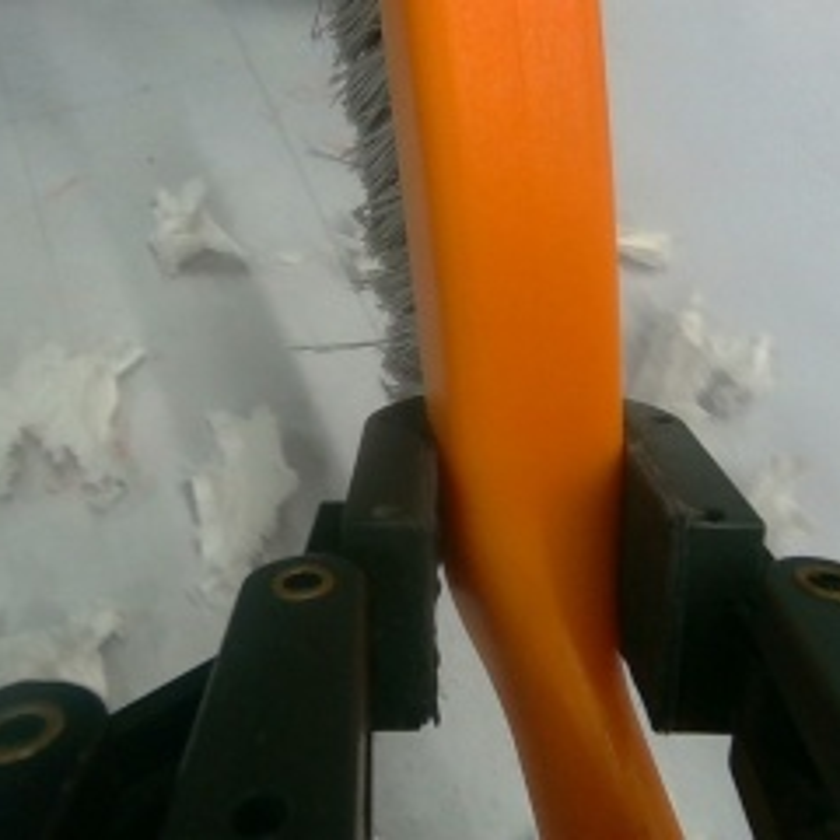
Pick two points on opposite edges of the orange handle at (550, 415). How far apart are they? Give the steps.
Actual size: about 2.2 cm
Endpoints: (435, 427), (619, 409)
Apparent size = sqrt((619 - 435)^2 + (427 - 409)^2) = 185 px
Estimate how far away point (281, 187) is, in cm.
27.7
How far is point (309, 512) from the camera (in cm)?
22.0
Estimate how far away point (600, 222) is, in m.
0.08
